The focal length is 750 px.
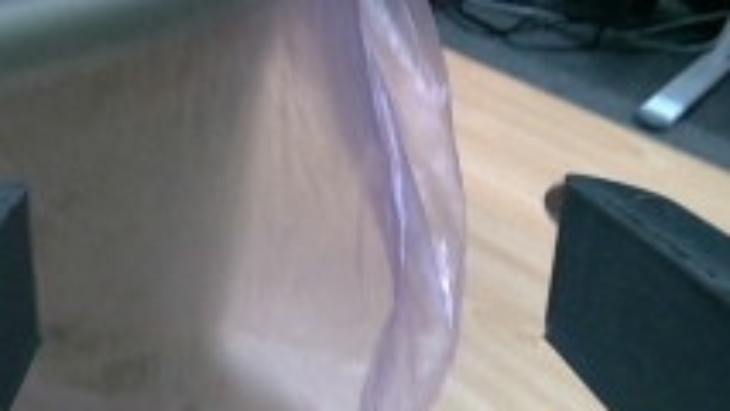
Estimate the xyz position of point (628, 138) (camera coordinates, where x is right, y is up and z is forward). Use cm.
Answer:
(14.6, 3.9, 45.3)

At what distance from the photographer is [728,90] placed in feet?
5.932

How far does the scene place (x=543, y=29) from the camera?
6.373 feet

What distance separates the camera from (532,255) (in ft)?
1.211

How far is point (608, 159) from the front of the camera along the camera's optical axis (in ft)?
1.426

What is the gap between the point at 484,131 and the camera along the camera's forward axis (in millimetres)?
440

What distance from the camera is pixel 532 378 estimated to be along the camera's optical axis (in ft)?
1.032

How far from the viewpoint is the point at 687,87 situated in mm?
1730

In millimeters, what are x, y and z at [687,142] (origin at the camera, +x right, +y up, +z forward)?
(635, 132, 1634)

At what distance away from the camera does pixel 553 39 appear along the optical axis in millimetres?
1909

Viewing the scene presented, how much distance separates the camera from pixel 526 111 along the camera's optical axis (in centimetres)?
46.2

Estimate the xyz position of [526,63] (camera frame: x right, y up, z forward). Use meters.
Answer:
(0.361, 0.331, 1.800)
